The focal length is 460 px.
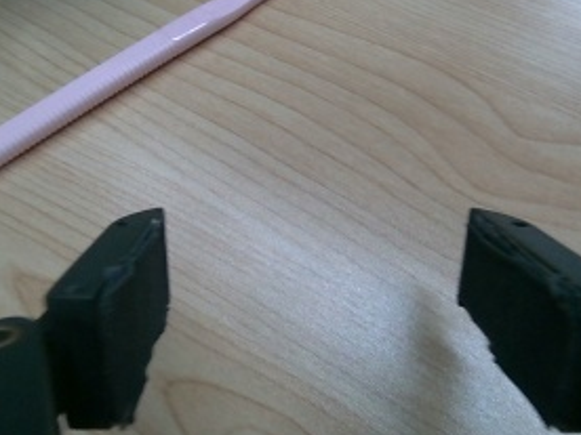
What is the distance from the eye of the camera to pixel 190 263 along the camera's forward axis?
5.21 inches

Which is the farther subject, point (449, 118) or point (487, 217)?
point (449, 118)

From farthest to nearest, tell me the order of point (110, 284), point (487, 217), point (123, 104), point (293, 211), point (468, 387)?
point (123, 104) > point (293, 211) > point (468, 387) > point (487, 217) > point (110, 284)

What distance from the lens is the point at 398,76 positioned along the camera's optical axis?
15.9cm

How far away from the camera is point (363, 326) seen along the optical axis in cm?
12.3

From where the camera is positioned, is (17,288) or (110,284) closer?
(110,284)

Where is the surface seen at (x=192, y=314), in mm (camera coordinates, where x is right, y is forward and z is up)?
(-27, 126, -27)

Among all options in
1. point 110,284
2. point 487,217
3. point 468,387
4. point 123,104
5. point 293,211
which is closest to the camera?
point 110,284

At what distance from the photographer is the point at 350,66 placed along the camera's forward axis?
0.162 meters

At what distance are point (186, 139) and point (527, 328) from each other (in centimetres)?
11.4

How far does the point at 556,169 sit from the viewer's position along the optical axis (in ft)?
0.461

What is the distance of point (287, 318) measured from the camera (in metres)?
0.125

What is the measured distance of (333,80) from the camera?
15.9cm

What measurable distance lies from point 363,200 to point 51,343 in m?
0.096

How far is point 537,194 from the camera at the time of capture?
137 mm

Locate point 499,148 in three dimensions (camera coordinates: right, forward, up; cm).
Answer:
(6.5, 14.5, 2.2)

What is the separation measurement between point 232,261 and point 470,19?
0.125m

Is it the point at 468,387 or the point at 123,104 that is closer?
the point at 468,387

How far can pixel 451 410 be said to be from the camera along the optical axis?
113 mm

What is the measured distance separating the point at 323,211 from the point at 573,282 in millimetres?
77

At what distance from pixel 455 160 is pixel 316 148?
0.142 ft

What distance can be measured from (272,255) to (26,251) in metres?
0.075

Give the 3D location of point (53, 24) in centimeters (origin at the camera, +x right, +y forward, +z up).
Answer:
(-9.6, 18.0, 7.8)
